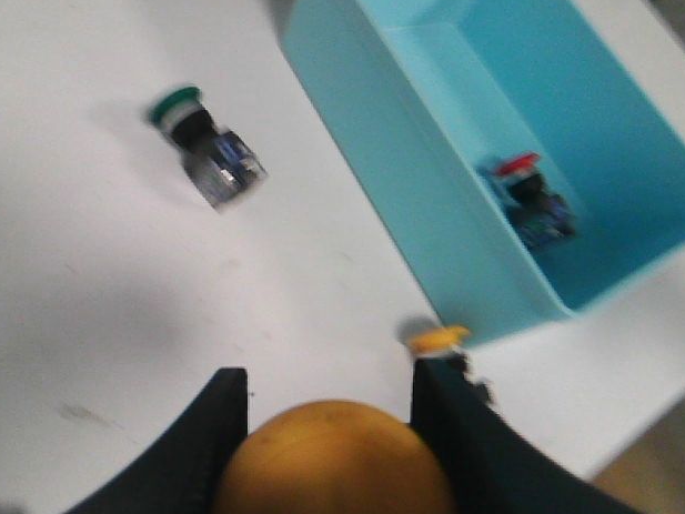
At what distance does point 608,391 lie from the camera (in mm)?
430

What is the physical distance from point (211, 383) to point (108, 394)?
0.21m

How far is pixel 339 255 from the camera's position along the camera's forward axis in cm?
37.7

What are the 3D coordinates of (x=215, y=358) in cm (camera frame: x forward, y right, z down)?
(31.9, -7.3, 5.8)

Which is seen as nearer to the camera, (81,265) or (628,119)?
(81,265)

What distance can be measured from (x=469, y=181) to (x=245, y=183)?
0.442 feet

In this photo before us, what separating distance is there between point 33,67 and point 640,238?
19.63 inches

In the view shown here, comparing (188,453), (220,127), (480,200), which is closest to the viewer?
(188,453)

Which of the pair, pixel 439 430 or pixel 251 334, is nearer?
pixel 439 430

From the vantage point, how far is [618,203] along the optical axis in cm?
49.9

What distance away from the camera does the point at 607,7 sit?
2.360 ft

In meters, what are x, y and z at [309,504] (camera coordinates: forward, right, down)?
(0.079, -0.005, 0.035)

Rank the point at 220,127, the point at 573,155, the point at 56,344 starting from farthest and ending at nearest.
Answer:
1. the point at 573,155
2. the point at 220,127
3. the point at 56,344

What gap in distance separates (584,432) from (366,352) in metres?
0.18

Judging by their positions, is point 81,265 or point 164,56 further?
point 164,56

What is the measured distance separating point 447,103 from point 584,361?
0.834 ft

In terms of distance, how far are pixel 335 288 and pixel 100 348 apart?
14.8cm

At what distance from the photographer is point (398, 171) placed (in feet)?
1.21

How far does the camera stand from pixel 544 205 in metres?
0.43

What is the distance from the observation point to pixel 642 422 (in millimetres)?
431

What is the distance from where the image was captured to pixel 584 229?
0.51 meters

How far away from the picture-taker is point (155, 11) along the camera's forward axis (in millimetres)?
403

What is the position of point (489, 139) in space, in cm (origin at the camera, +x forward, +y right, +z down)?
(51.0, 13.8, -11.1)
